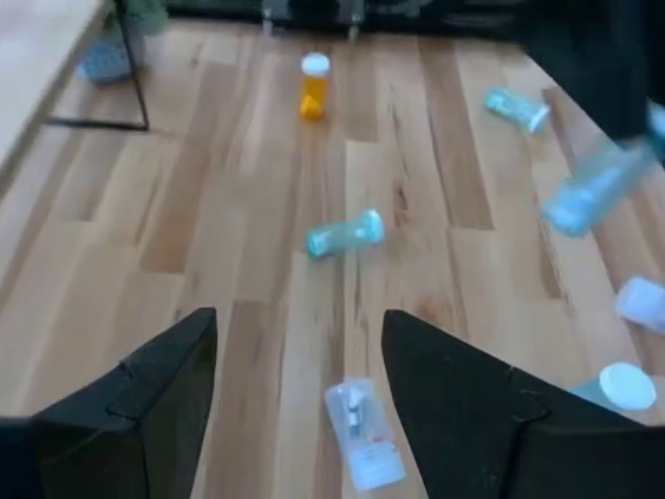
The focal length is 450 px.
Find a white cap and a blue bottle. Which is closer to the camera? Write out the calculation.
White cap: at (626, 383), depth ≈ 26.2 cm
Blue bottle: at (337, 237), depth ≈ 37.5 cm
Depths: 26.2 < 37.5
Closer: white cap
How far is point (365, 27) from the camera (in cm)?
56.3
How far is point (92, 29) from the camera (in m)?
0.32
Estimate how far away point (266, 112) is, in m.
0.48
